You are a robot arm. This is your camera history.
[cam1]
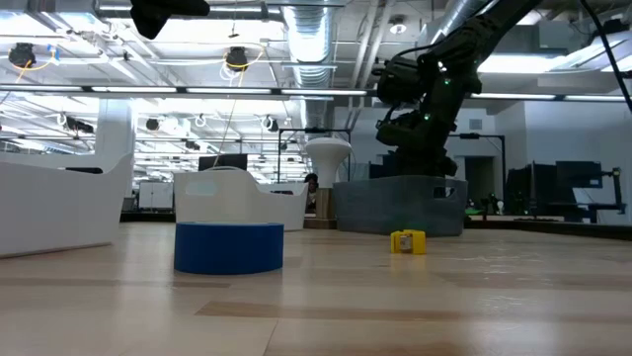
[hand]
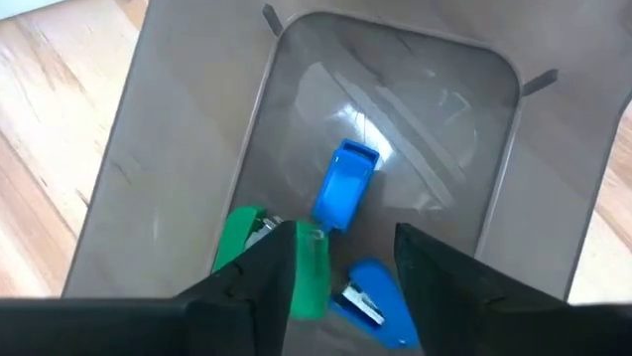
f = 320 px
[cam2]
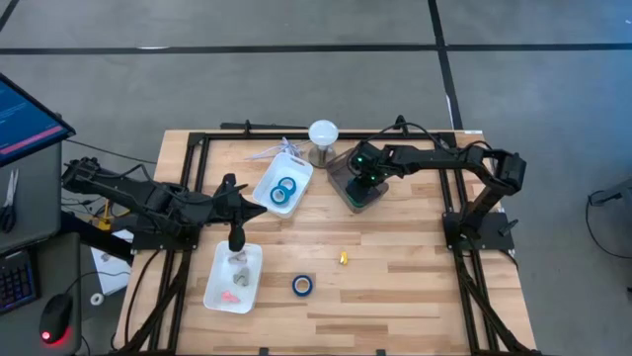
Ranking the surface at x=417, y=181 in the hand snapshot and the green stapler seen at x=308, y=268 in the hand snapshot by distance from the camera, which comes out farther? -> My answer is the surface at x=417, y=181 in the hand snapshot.
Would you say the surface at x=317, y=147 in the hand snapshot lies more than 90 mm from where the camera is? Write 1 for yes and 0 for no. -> 1
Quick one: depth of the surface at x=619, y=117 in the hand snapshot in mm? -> That's 145 mm.
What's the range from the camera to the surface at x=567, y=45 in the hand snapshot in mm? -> It's roughly 149 mm from the lens.
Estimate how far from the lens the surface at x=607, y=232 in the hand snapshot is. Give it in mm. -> About 143 mm from the camera.
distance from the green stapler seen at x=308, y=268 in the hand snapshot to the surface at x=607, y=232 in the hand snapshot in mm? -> I'd say 136 mm.
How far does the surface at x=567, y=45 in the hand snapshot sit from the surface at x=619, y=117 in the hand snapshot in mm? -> They're about 40 mm apart.
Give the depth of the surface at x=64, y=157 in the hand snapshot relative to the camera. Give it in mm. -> It's roughly 181 mm from the lens.
